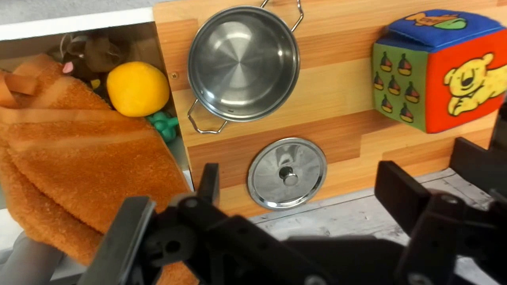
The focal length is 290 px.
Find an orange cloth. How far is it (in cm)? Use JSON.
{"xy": [79, 170], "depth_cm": 28.3}
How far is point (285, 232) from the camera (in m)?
0.355
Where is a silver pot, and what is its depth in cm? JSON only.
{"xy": [243, 63], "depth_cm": 26.7}
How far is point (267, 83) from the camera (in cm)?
27.8
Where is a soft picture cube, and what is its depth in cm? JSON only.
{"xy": [440, 71], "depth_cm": 23.1}
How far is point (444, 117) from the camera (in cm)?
25.3
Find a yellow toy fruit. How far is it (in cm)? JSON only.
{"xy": [137, 88], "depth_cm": 30.6}
